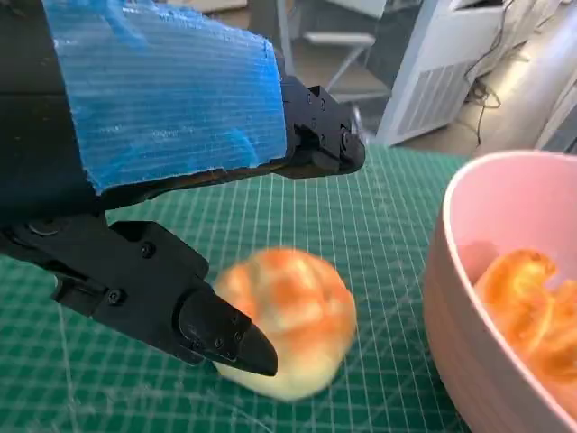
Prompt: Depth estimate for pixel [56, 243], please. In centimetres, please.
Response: 6.4 cm.

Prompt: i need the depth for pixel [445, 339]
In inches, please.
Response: 5.5 in.

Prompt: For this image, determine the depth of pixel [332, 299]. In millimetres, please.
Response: 173 mm.

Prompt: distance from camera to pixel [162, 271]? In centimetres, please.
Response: 8.3 cm.

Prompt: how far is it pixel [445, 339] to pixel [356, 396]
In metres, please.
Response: 0.069 m.

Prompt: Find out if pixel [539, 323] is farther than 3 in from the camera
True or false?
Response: True.

